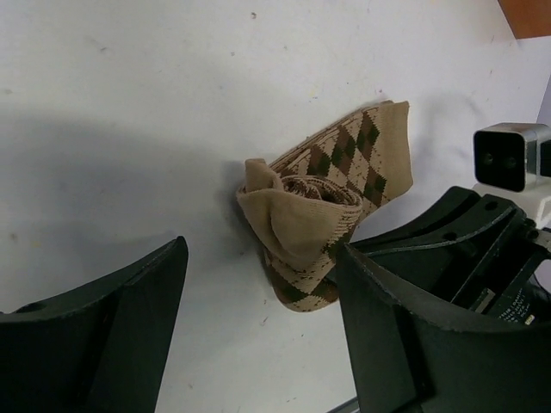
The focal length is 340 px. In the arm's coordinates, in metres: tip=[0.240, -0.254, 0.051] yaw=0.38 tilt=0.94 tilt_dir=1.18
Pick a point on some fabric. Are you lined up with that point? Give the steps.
Fabric: at (305, 202)
Spot straight below the gripper: (209, 226)
Offset right in the picture ≈ 0.019 m
Offset up in the picture ≈ 0.020 m
Picture right, in the arm's axes = (cos(yaw), sin(yaw)) = (cos(0.38), sin(0.38)) = (0.929, 0.371)
Picture up, in the arm's axes = (-sin(yaw), cos(yaw)) = (-0.371, 0.929)
Move = offset right * picture right + offset up * picture up = 0.019 * (0.929, 0.371) + 0.020 * (-0.371, 0.929) = (0.010, 0.026) m
Target = tip + move = (0.240, -0.254) + (0.010, 0.026) = (0.250, -0.228) m
Distance to move = sqrt(0.010^2 + 0.026^2) = 0.028 m
Lined up (within 0.02 m)? 0.028 >= 0.02, so no
